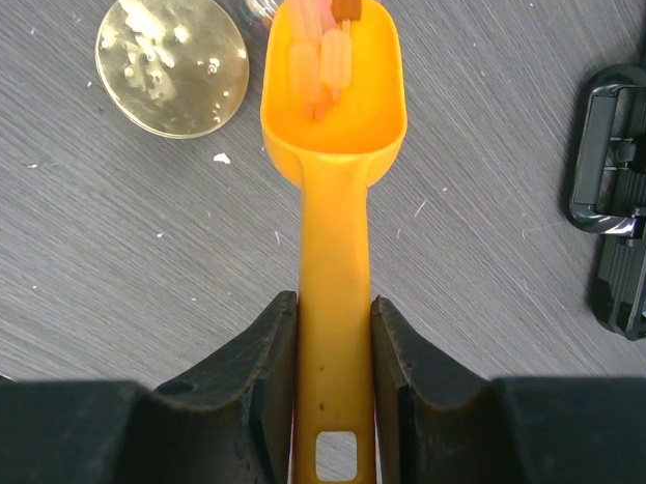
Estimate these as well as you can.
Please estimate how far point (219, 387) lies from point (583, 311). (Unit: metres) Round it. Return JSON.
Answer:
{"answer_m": 0.46}
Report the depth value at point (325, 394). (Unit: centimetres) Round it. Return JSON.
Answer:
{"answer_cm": 12}
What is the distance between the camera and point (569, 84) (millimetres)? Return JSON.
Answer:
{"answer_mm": 363}
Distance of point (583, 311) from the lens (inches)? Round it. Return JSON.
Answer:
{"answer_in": 17}
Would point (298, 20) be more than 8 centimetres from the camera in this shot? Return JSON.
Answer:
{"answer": true}
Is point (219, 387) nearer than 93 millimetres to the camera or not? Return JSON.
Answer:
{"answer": true}
